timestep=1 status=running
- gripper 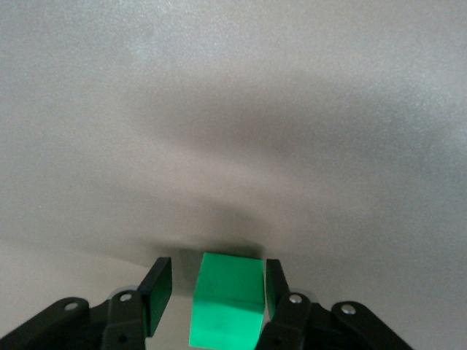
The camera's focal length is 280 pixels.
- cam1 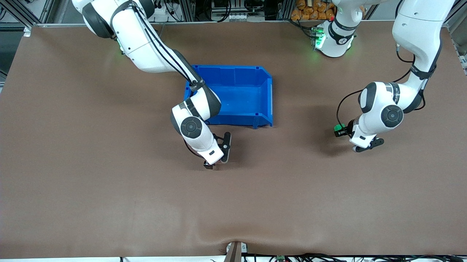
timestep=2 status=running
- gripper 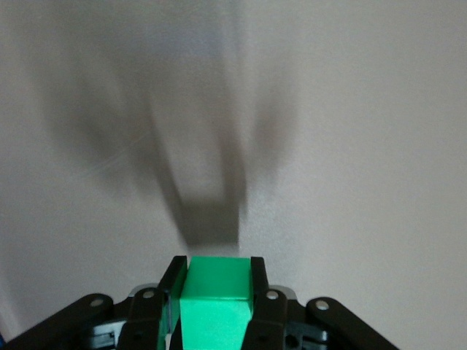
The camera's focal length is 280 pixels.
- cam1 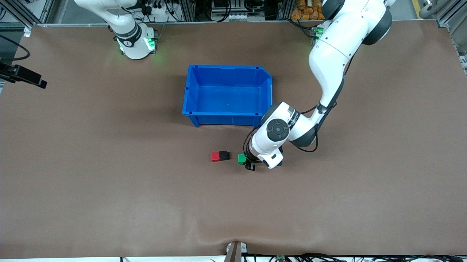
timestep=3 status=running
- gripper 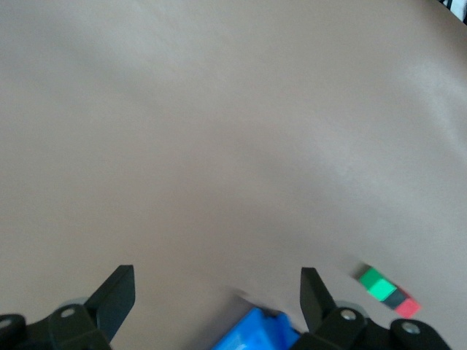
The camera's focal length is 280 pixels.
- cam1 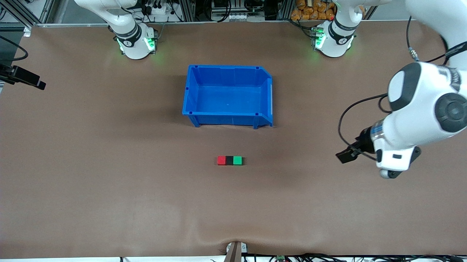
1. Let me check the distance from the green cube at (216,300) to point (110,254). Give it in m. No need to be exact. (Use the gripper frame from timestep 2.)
Approx. 0.10 m.
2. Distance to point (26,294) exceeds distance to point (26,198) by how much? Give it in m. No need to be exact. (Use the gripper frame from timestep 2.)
Approx. 0.03 m.
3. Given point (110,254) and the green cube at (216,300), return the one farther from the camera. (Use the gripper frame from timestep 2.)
Point (110,254).
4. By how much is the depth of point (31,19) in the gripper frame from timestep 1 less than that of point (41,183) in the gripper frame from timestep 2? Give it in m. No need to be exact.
0.05 m.
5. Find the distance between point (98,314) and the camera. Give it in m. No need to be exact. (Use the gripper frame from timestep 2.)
Approx. 0.10 m.
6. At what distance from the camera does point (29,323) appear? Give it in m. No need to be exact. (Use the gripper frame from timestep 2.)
Approx. 0.21 m.
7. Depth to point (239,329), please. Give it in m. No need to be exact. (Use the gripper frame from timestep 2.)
Approx. 0.13 m.
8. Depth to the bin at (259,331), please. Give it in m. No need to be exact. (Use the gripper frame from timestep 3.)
Approx. 0.46 m.
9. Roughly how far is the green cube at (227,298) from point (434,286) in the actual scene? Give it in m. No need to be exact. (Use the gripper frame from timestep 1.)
Approx. 0.12 m.
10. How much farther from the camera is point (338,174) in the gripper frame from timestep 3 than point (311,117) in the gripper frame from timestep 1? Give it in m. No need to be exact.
0.33 m.
